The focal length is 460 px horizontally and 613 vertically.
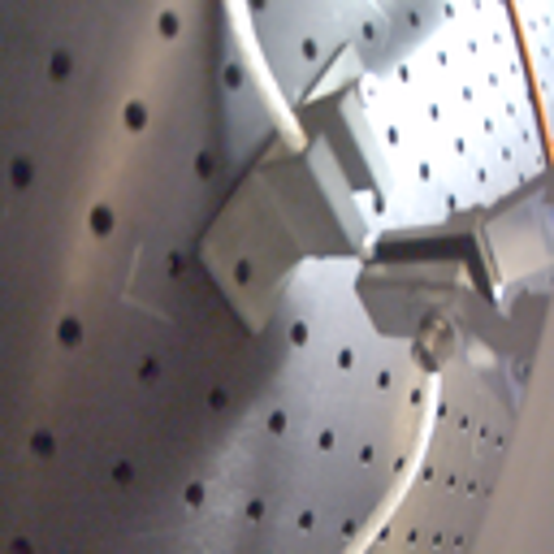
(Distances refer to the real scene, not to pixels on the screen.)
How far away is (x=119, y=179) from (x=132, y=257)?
17 millimetres

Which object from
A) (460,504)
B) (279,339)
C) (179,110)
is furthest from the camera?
(460,504)

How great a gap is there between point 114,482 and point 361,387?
100 mm

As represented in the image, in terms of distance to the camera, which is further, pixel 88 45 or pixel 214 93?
pixel 214 93

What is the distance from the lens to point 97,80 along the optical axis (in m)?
0.115

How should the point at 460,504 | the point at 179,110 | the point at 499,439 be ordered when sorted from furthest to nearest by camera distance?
the point at 499,439 > the point at 460,504 > the point at 179,110

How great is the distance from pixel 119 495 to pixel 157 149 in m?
0.077

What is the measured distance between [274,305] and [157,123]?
0.057 meters

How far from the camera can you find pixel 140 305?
0.125 metres

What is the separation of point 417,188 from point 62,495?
0.167m

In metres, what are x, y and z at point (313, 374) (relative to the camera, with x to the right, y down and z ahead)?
(0.012, 0.026, 0.164)

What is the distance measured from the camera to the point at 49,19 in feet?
0.346

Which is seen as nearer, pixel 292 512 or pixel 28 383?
pixel 28 383

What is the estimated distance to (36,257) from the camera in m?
0.107

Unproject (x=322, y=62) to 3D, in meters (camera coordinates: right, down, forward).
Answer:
(0.015, -0.061, 0.162)

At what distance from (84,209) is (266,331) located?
6.6 cm

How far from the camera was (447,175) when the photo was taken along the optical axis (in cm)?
21.1

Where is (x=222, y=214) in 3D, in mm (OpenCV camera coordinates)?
(-18, -15, 136)

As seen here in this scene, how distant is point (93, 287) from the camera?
117mm

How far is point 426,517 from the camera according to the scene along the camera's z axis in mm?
212

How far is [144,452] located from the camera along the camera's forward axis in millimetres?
127

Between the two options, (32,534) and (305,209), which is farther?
(305,209)

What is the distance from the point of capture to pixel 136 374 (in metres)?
0.125
